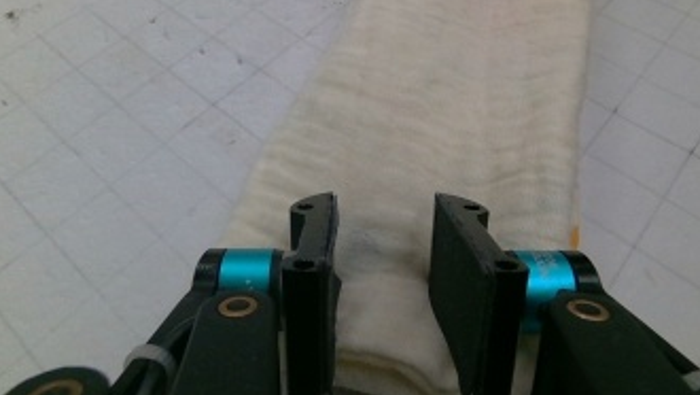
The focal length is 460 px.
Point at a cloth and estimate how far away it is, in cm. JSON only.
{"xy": [440, 100], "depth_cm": 13.6}
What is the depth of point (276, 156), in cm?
12.0
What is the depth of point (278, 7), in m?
0.166
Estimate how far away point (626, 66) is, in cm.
15.0
